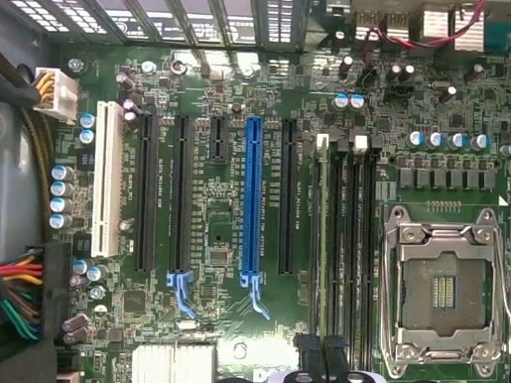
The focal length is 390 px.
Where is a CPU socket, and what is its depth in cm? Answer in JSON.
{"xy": [445, 307], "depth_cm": 23.4}
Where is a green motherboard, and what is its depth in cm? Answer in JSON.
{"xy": [448, 183], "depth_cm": 23.5}
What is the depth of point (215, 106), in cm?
23.2
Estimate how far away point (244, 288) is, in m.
0.230
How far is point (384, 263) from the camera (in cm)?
23.3
